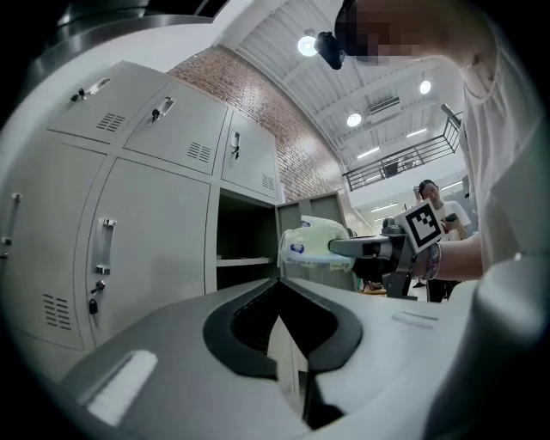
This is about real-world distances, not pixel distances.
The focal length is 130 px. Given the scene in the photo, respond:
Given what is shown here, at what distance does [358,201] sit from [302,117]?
3322 mm

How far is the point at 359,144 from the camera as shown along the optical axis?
455.2 cm

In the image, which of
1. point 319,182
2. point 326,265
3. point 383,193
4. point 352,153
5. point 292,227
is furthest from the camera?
point 352,153

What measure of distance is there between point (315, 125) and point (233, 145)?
5.118m

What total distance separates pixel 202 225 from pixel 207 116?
43.0 centimetres

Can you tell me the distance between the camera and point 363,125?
3.935 m

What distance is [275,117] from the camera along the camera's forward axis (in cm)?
182.8

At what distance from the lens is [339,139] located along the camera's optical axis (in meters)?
4.722

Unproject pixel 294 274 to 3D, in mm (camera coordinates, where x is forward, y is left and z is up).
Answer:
(452, -68, -207)

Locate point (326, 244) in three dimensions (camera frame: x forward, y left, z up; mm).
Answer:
(229, -93, -48)

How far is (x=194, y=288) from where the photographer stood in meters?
0.246

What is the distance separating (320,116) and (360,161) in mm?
2700

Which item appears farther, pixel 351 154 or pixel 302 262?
pixel 351 154

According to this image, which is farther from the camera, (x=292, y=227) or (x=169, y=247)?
(x=292, y=227)

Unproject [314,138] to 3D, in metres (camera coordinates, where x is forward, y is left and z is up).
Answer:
(3.294, -1.123, 2.285)

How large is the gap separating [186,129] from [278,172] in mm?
436

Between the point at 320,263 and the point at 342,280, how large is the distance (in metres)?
0.259

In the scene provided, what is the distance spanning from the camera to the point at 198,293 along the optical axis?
24.7 centimetres

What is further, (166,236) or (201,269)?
(201,269)

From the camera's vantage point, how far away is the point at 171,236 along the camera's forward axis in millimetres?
242

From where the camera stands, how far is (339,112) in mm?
3582

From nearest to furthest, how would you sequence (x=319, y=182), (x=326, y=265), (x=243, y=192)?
(x=326, y=265) → (x=243, y=192) → (x=319, y=182)

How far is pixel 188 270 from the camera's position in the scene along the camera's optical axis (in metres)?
0.250
